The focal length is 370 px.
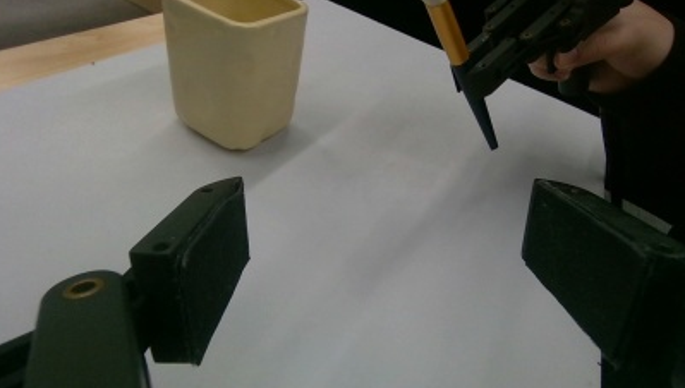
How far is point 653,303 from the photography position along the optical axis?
6.6cm

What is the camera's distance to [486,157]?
0.386 metres

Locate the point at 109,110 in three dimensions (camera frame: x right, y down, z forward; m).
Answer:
(-0.202, -0.072, 0.321)

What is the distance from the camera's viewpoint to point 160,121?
325 millimetres

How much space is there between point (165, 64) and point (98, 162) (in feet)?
0.513

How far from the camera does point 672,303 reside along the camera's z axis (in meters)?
0.065

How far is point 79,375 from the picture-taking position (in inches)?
1.83

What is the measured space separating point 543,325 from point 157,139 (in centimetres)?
32.8

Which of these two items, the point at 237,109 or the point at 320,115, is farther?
the point at 320,115

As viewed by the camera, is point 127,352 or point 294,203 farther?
point 294,203

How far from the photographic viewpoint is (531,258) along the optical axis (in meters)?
0.100

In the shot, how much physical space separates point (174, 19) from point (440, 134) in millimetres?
269

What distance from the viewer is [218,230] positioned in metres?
0.083

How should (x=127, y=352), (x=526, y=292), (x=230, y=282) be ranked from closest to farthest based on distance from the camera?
(x=127, y=352), (x=230, y=282), (x=526, y=292)

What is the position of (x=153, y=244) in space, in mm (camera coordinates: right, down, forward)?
(-34, 9, 68)

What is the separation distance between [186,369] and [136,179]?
14.9 cm

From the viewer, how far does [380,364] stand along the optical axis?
0.216 meters

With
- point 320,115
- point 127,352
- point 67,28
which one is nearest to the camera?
point 127,352

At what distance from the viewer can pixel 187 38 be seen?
0.259 m

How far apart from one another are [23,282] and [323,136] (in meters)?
0.242

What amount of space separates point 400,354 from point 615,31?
10.28 inches

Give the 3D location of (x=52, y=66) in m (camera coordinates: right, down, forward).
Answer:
(-0.298, -0.131, 0.382)

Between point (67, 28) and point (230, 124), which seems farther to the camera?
point (67, 28)
